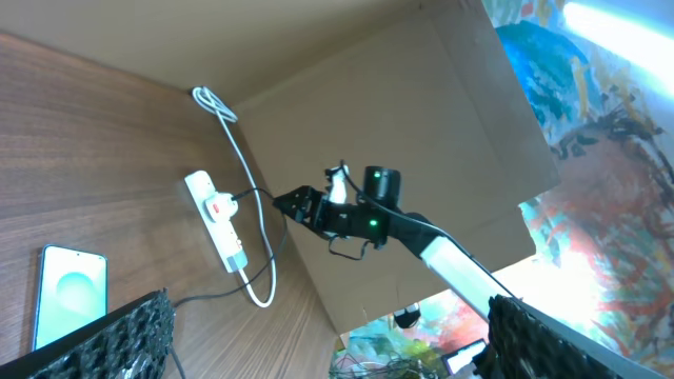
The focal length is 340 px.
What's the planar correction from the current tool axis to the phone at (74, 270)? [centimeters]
It's 27.8 cm to the left and 16.0 cm down.
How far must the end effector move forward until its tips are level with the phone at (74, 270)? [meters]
The phone at (74, 270): 0.211 m.
